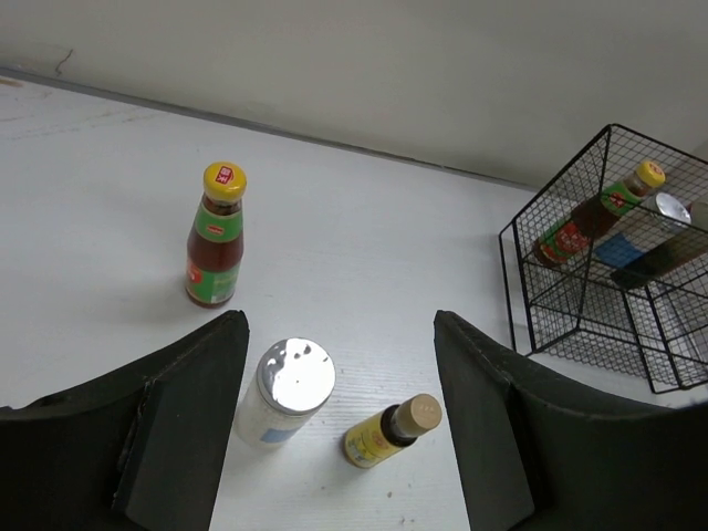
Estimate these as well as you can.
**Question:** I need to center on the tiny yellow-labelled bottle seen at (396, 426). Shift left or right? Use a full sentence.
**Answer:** Relative to my fingers, the tiny yellow-labelled bottle seen at (396, 426) is on my right.

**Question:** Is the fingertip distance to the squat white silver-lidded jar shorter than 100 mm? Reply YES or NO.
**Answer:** NO

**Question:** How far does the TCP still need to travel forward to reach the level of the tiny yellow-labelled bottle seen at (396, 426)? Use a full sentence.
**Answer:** Projected onto the approach axis, the distance from the fingertips to the tiny yellow-labelled bottle seen at (396, 426) comes to 41 mm.

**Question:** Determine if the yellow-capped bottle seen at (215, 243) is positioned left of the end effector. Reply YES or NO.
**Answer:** YES

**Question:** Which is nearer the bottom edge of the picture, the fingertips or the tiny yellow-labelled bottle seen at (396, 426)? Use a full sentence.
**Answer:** The tiny yellow-labelled bottle seen at (396, 426) is closer to the bottom edge than the fingertips.

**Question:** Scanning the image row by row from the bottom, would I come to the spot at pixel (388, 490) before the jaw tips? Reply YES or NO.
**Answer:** YES.

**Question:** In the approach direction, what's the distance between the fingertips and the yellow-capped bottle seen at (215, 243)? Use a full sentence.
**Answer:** The fingertips would draw even with the yellow-capped bottle seen at (215, 243) after a forward move of 174 mm.

